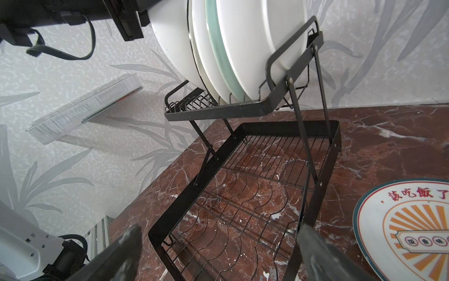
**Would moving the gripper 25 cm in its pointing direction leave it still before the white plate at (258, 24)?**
no

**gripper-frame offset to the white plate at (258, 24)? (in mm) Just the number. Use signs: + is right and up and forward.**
(38, 116, 130)

